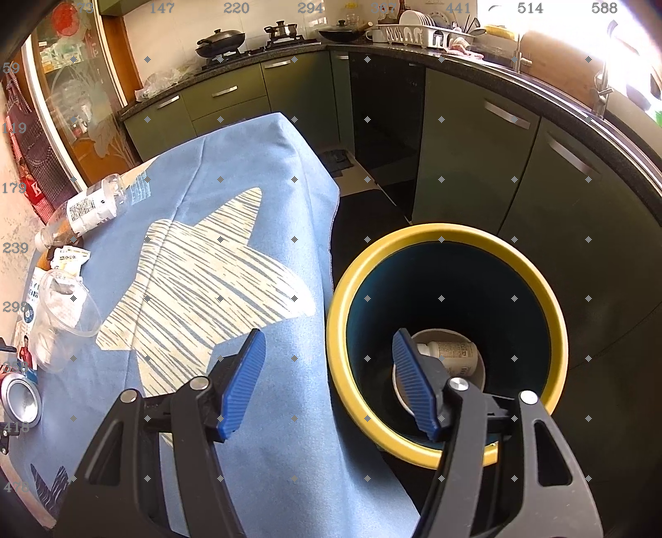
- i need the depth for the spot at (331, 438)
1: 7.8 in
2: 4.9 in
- 2
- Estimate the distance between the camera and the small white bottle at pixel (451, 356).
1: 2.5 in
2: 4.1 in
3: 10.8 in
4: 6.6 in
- 3
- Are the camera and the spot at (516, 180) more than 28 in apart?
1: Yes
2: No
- 2
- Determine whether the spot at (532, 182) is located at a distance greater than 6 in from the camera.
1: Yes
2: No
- 1
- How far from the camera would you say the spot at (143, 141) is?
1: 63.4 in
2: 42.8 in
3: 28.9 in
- 2
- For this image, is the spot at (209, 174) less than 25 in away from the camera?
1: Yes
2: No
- 1
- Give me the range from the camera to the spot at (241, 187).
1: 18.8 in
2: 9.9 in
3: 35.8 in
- 2
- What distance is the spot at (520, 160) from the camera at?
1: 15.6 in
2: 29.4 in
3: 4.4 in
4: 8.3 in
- 1
